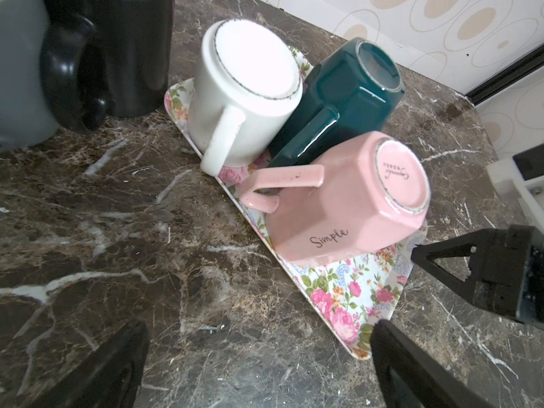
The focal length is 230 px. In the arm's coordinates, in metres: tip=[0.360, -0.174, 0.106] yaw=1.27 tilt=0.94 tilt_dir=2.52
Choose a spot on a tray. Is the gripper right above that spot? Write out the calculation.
Tray: at (348, 300)
Where the gripper would land: (205, 325)
Error right in the picture ≈ 0.142 m
Error up in the picture ≈ 0.018 m
Picture right, in the arm's axes = (cos(yaw), sin(yaw)) = (cos(1.27), sin(1.27)) = (0.296, 0.955)
Picture up, in the arm's axes = (-sin(yaw), cos(yaw)) = (-0.955, 0.296)
Move = error right * picture right + error up * picture up = 0.142 * (0.296, 0.955) + 0.018 * (-0.955, 0.296) = (0.025, 0.141) m
Goal = tip + move = (0.360, -0.174) + (0.025, 0.141) = (0.385, -0.033) m
Distance to move = sqrt(0.025^2 + 0.141^2) = 0.143 m
Lined up (within 0.02 m)? 0.143 >= 0.02, so no
